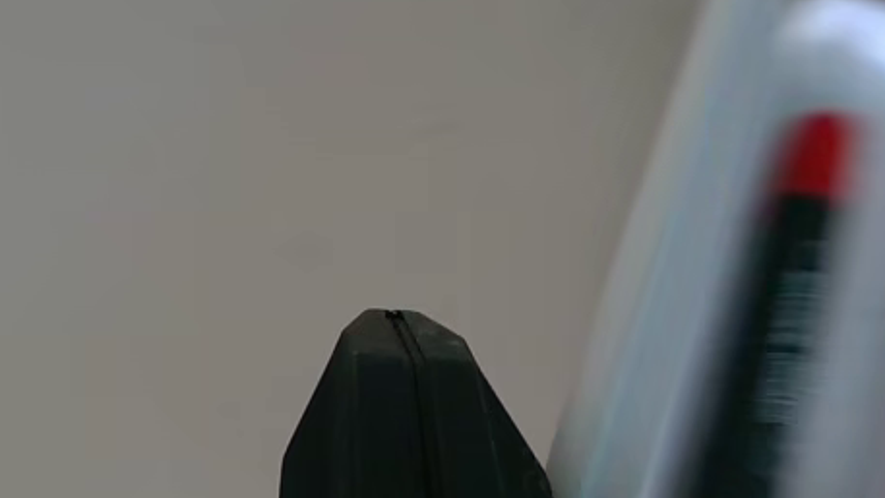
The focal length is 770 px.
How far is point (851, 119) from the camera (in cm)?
20.5
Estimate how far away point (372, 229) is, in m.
0.20
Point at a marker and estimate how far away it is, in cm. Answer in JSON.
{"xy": [756, 400], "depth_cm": 16.6}
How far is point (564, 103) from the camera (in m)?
0.22
